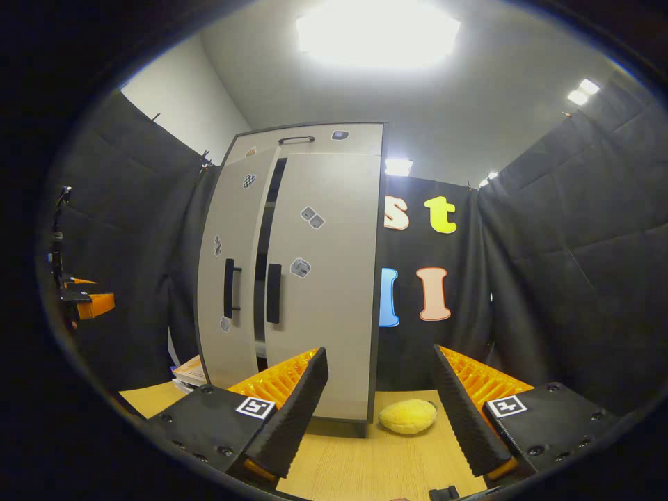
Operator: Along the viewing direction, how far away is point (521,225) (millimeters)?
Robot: 701
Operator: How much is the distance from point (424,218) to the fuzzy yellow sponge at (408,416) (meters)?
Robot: 1.027
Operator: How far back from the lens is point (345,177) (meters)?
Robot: 0.505
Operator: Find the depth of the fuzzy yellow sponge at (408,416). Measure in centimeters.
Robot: 46.0
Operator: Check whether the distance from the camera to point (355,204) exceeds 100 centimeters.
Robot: no
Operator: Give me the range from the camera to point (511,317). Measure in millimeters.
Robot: 685
